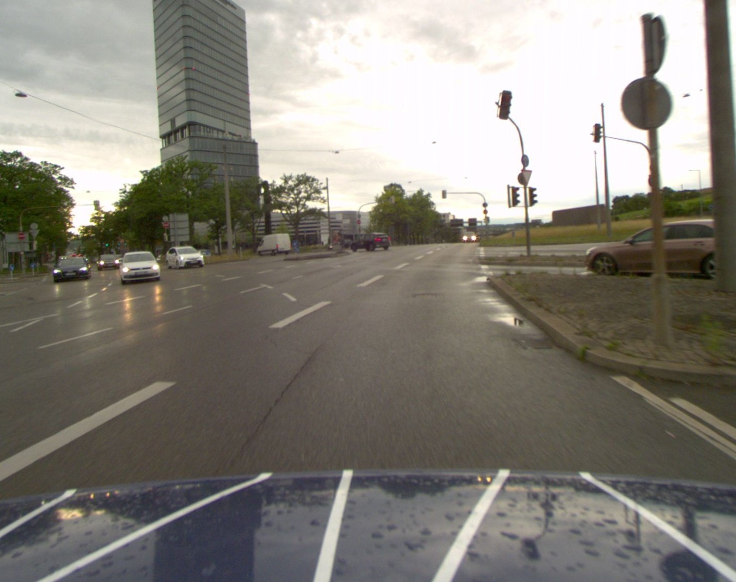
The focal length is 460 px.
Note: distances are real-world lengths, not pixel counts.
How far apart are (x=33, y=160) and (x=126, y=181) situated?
2075 cm

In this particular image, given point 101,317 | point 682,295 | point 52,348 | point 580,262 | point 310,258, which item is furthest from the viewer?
point 310,258

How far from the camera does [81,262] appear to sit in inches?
1125

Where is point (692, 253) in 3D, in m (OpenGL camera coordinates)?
(7.46, 0.91, -11.03)

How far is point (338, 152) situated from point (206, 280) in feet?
94.1

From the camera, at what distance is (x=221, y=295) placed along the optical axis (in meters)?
13.6

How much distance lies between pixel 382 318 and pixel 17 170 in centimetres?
7033

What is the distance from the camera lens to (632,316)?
733 cm

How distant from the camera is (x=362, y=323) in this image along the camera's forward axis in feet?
28.3

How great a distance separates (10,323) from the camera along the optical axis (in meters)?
10.9

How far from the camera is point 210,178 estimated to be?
58.1 meters

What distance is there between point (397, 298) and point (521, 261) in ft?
30.6

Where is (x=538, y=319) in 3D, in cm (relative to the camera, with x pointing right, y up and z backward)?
(272, -43, -773)

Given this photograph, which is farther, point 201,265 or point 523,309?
point 201,265

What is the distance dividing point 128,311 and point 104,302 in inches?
120

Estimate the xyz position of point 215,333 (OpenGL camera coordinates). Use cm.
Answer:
(-277, -73, -827)

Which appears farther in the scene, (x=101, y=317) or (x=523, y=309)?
(x=101, y=317)

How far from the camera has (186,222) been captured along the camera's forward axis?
4919 centimetres

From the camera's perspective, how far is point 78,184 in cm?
5778

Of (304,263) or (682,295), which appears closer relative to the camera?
(682,295)

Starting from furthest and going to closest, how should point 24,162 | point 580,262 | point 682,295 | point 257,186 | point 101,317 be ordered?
1. point 257,186
2. point 24,162
3. point 580,262
4. point 101,317
5. point 682,295

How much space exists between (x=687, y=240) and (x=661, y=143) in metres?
7.81

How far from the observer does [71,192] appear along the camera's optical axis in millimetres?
65057
